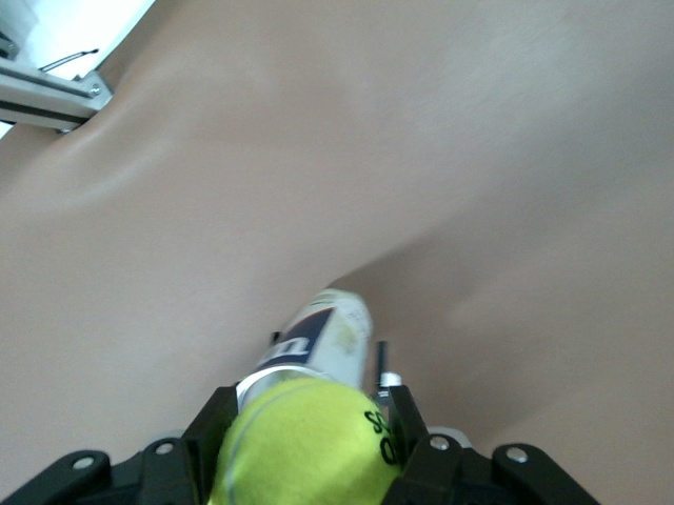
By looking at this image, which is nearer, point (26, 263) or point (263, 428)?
point (263, 428)

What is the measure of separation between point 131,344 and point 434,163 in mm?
413

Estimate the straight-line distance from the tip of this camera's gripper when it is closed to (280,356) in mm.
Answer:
102

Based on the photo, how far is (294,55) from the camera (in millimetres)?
410

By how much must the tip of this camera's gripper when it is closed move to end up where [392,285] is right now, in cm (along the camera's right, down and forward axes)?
(6.7, -2.6, 27.1)

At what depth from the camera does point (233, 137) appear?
43.3 cm

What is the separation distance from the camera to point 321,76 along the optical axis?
1.343 ft

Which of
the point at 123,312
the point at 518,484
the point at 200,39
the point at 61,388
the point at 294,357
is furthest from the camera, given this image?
the point at 61,388

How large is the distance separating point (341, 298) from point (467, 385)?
17.4cm

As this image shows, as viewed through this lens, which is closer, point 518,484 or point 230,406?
point 518,484

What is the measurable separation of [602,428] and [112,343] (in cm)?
56.9

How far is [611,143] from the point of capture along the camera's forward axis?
381 millimetres

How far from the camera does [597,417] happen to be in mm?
427

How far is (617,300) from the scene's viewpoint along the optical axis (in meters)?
0.40

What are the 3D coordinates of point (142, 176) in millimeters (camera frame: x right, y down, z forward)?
(-221, -88, 455)

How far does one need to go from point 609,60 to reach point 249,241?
1.286ft

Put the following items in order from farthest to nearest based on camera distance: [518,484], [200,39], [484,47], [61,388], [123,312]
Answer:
[61,388] → [123,312] → [200,39] → [484,47] → [518,484]

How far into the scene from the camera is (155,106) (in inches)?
17.30

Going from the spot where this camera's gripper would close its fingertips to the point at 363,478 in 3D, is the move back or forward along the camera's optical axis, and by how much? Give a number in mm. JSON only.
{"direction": "back", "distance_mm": 44}

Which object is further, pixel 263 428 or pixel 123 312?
pixel 123 312

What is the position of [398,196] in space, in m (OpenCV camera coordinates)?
(0.061, -0.060, 0.418)

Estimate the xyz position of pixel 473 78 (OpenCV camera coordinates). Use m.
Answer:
(0.129, -0.169, 0.389)

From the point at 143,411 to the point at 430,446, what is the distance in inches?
19.80

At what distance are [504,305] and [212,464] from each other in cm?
36.4

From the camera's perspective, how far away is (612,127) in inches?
14.91

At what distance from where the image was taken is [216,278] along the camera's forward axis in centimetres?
46.3

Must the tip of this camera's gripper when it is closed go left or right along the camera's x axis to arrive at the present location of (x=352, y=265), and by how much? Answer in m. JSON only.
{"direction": "right", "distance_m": 0.025}
